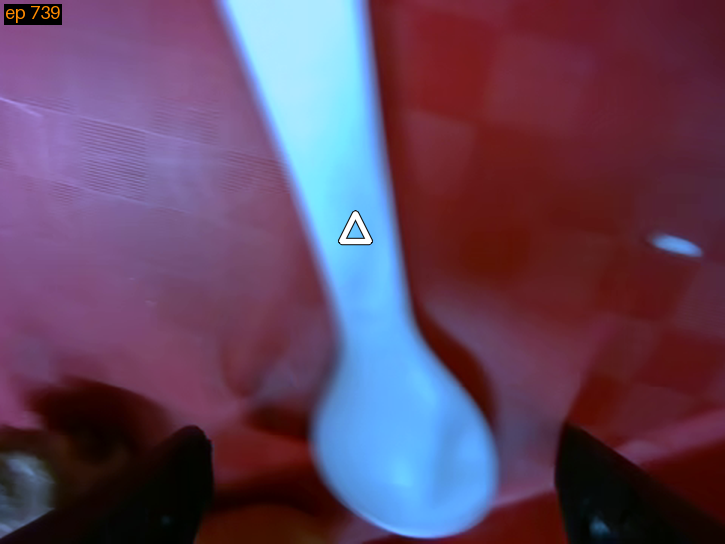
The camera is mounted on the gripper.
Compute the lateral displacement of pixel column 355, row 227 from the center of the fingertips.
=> From here, 0.4 centimeters left.
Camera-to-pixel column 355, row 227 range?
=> Looks like 7.8 centimeters.
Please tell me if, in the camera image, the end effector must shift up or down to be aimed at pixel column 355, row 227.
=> Nudge it up.
